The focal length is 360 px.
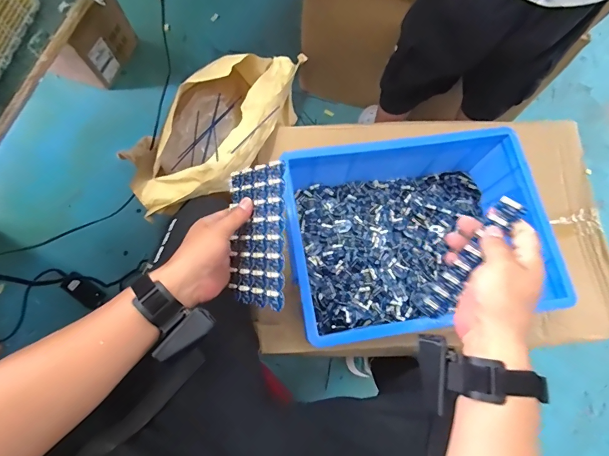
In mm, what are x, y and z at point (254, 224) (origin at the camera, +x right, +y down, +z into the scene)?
(-63, -4, 453)

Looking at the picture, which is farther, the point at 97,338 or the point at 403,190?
the point at 403,190

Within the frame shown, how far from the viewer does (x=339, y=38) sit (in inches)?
40.15

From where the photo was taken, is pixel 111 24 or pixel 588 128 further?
pixel 588 128

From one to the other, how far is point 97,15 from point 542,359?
63.27 inches

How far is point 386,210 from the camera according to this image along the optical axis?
2.168 ft

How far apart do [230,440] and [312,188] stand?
1.445 feet

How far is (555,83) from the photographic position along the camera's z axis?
1259 mm

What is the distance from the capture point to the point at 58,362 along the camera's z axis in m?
0.345

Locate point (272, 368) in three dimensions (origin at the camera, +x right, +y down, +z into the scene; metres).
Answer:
(-0.086, 0.385, 0.984)

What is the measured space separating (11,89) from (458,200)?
0.693 meters

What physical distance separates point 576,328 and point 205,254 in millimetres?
639

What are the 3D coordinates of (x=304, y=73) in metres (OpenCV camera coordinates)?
(0.001, -0.495, 1.149)

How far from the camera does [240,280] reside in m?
0.472

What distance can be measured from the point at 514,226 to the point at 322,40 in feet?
2.847

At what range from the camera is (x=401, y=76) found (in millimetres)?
845

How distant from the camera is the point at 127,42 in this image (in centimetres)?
117.2

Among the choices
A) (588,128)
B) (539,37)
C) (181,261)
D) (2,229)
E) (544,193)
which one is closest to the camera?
(181,261)

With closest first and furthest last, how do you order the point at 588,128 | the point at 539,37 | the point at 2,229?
1. the point at 539,37
2. the point at 2,229
3. the point at 588,128

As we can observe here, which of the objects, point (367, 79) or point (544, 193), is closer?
point (544, 193)

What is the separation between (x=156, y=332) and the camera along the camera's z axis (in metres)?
0.394

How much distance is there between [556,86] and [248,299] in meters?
1.378

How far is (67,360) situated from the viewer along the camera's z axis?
34.8 centimetres
